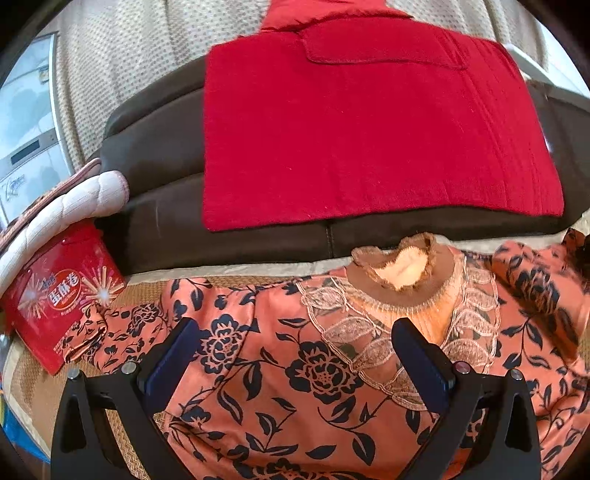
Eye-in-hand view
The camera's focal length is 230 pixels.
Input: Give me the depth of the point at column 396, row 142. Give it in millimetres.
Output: Roughly 338 millimetres from the viewpoint.
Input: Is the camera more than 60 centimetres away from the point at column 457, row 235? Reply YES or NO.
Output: NO
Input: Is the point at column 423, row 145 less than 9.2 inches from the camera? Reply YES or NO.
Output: NO
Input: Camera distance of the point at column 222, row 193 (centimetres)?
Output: It's roughly 39.6 centimetres from the lens.
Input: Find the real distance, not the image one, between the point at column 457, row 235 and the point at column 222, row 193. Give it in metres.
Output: 0.450 metres
